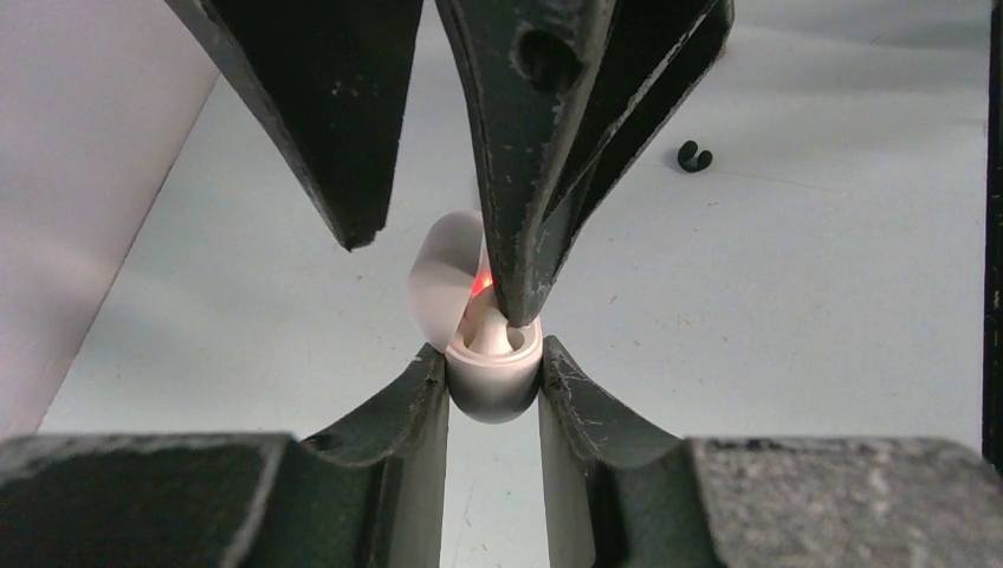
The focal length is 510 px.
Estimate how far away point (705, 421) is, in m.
0.351
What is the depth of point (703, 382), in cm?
35.9
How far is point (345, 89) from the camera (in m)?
0.116
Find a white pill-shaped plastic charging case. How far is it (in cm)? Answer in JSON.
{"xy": [492, 349], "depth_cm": 11.9}
